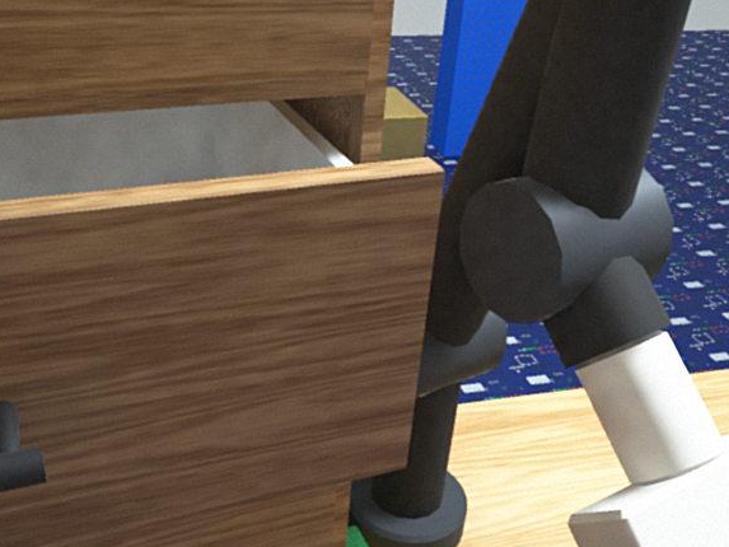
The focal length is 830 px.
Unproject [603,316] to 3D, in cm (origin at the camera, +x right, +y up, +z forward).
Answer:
(12.9, -2.3, 45.5)

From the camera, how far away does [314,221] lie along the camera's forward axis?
0.900 ft

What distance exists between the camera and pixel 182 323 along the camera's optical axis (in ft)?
0.89

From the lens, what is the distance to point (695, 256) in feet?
8.79

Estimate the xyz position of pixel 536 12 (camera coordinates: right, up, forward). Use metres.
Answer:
(0.090, 0.138, 0.446)

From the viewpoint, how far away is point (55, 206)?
0.782ft

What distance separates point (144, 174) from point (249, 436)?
0.27 m

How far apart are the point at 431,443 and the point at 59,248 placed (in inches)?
18.38

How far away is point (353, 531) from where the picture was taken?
27.12 inches

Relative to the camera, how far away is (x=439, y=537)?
2.258ft

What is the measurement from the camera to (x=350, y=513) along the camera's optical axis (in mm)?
707

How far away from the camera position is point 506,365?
206.3 cm

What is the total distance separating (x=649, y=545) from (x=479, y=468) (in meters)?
0.40

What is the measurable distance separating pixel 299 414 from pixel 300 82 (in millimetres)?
133

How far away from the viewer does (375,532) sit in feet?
2.25

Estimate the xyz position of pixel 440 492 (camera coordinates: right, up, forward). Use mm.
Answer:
(65, -187, 704)
